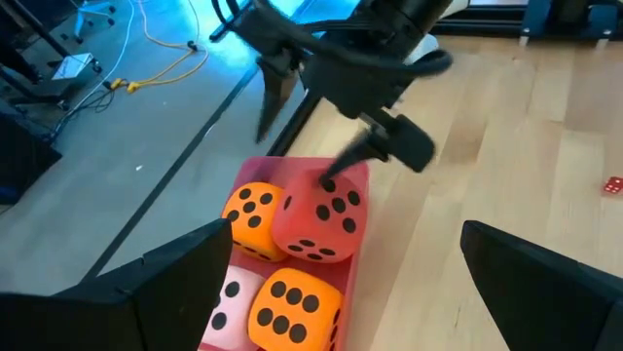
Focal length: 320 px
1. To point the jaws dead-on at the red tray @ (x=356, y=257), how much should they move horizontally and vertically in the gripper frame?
4.1 centimeters to the right; 16.6 centimeters down
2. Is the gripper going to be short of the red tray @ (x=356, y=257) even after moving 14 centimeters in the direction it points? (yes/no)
yes
